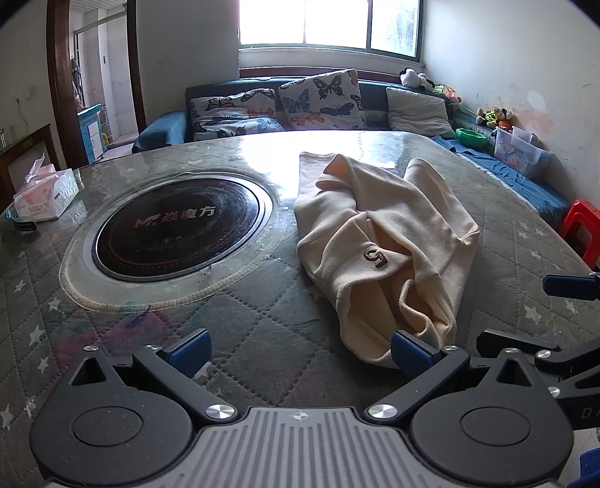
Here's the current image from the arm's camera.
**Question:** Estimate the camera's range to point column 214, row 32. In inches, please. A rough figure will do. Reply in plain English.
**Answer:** Looking through the camera, point column 214, row 32 is about 57 in away.

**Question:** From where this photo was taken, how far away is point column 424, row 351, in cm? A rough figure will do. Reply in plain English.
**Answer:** From where the picture was taken, point column 424, row 351 is about 10 cm away.

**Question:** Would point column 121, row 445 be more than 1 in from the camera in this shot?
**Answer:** Yes.

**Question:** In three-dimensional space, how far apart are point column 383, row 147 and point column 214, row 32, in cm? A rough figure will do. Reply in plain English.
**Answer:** The distance of point column 383, row 147 from point column 214, row 32 is about 189 cm.

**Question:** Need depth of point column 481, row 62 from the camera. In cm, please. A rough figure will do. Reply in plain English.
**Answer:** Relative to the camera, point column 481, row 62 sits at a depth of 164 cm.

